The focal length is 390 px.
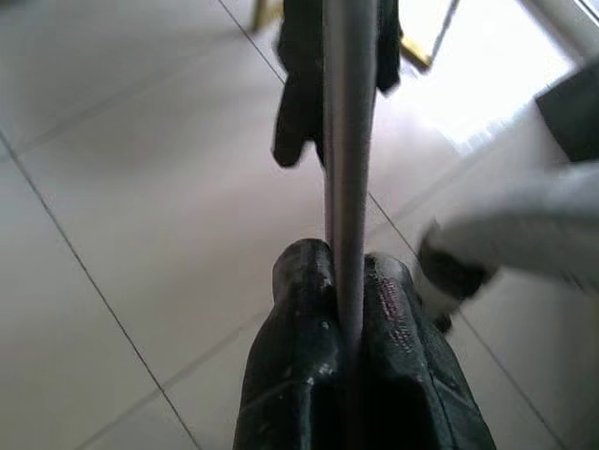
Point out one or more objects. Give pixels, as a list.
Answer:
- grey hanger [349,138]

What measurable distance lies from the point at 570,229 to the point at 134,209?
77.8 centimetres

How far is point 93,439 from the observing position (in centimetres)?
74.2

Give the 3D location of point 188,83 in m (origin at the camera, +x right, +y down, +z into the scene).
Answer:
(-0.255, -0.322, 0.877)

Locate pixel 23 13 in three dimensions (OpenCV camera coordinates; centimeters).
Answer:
(-63.0, -48.2, 88.0)

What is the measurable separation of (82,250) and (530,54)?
3.960 feet

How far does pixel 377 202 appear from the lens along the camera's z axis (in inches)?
34.62

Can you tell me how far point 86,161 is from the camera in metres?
0.843

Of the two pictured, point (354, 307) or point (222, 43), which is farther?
point (222, 43)

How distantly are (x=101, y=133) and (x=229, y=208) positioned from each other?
330mm

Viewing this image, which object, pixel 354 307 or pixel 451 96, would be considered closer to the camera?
pixel 354 307

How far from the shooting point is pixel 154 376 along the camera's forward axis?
76.1 centimetres

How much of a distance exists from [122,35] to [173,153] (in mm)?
308

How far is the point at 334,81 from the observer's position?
2.37 inches

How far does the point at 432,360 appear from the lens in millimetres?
61

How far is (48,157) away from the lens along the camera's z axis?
0.839m

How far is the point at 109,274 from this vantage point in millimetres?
801
